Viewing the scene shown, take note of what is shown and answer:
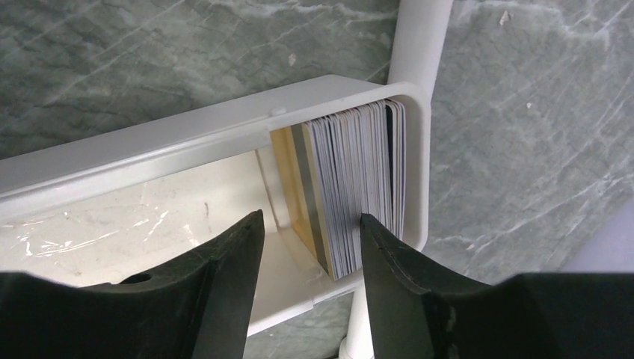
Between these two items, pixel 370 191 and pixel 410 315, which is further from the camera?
pixel 370 191

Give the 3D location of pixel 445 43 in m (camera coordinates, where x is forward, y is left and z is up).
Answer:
(0.194, -0.074, 0.081)

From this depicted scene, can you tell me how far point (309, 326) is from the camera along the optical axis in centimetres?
26.5

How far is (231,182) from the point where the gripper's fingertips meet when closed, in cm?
5.4

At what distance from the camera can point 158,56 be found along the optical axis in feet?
0.465

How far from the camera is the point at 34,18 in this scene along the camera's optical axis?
121 mm

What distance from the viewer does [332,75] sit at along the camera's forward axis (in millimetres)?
171

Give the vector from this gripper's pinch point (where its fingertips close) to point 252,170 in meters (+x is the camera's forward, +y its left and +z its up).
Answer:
(0.028, 0.033, 0.023)

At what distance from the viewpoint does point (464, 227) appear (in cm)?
28.5

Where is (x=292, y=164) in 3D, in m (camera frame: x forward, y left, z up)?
(0.154, 0.014, 0.007)

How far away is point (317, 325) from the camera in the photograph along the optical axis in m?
0.268

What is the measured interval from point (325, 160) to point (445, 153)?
13.9 cm

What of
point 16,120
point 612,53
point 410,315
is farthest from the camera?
point 612,53

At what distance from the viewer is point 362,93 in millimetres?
121

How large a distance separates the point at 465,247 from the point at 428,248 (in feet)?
0.154

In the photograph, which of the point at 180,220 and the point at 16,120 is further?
the point at 180,220

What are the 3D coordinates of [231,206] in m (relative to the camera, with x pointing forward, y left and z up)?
(0.182, 0.051, -0.016)

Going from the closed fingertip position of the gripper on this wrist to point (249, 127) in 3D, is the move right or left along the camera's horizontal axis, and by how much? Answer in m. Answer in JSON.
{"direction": "left", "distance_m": 0.019}

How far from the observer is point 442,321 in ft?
0.158

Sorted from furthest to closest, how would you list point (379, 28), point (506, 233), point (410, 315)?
point (506, 233)
point (379, 28)
point (410, 315)

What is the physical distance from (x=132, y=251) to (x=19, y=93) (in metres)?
0.087

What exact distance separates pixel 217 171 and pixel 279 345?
168 mm

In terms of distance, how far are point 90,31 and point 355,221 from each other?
5.35 inches

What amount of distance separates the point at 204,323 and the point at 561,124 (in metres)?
0.313

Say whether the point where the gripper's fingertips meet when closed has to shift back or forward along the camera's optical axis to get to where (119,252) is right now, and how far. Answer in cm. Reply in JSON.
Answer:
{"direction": "forward", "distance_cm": 2.1}

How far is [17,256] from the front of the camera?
0.152 metres

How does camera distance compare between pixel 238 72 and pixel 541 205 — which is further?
pixel 541 205
